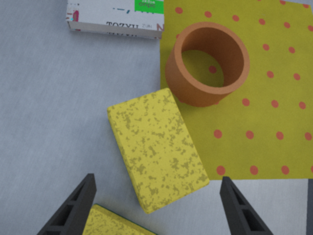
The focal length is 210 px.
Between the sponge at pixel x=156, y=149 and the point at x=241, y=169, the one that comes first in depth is the sponge at pixel x=156, y=149.
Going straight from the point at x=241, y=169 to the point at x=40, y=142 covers 9 inches.
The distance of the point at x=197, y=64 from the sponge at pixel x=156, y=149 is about 6 inches.
